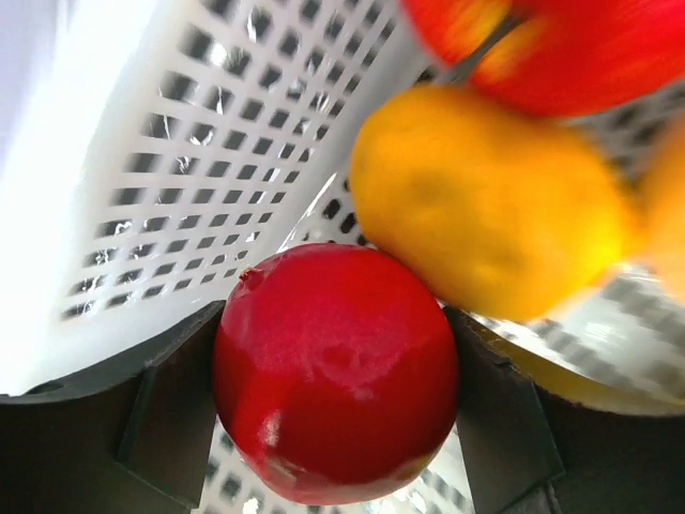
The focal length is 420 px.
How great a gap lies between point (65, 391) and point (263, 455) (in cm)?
4.4

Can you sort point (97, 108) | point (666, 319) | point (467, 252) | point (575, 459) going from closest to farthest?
point (575, 459) → point (97, 108) → point (467, 252) → point (666, 319)

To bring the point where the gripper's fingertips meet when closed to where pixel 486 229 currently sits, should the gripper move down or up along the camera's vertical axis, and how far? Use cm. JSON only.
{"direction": "up", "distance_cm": 2.8}

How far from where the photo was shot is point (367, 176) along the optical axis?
5.23 inches

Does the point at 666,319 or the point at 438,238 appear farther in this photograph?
the point at 666,319

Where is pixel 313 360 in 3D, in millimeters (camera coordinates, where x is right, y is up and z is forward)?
(-7, -22, 93)

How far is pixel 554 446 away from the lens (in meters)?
0.068

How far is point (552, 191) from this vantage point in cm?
10.8

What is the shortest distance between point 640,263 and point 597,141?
0.161 feet

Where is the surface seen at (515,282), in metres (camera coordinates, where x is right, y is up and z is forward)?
(0.047, -0.006, 0.114)

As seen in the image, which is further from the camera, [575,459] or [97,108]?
[97,108]

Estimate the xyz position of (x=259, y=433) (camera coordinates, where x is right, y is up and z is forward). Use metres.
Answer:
(-0.019, -0.039, 0.093)

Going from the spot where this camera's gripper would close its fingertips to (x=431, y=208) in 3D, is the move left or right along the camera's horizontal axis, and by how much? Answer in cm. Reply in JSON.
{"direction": "right", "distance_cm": 2.7}

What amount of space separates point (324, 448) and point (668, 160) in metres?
0.111

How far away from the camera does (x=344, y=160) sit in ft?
0.569

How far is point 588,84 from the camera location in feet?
0.342

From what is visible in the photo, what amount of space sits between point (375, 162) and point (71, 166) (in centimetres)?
8.1

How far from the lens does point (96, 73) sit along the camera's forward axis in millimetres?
86

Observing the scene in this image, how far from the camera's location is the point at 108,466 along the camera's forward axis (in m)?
0.069

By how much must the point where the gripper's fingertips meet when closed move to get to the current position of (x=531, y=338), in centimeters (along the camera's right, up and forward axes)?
(8.1, -1.4, 2.7)

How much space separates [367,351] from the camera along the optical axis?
0.095m

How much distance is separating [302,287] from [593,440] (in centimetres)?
6.6

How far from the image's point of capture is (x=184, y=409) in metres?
0.100

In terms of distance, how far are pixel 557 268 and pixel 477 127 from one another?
0.144ft

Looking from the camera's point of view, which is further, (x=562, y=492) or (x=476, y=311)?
(x=476, y=311)

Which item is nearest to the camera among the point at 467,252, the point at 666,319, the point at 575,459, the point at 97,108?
the point at 575,459

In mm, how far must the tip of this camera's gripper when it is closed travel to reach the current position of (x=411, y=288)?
46
